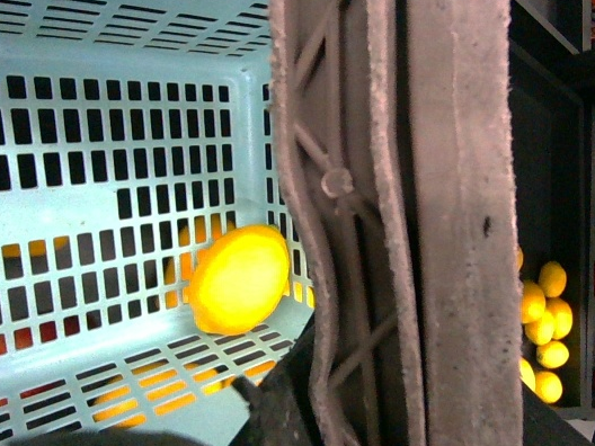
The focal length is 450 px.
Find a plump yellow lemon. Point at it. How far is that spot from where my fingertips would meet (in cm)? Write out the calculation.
Where the fingertips would meet: pixel (374, 300), depth ~ 10.2 cm
Plump yellow lemon: pixel (241, 279), depth ~ 32.1 cm
Ahead = object depth - fingertip depth = 32.1 - 10.2 = 21.9 cm
Right of the fingertips ~ -7.5 cm
Down from the fingertips ~ 3.2 cm
Straight-line distance = sqrt(ahead**2 + right**2 + down**2) = sqrt(21.9**2 + (-7.5)**2 + 3.2**2) = 23.4 cm
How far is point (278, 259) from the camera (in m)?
0.34
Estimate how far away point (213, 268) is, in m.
0.32
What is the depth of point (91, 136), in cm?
28.8
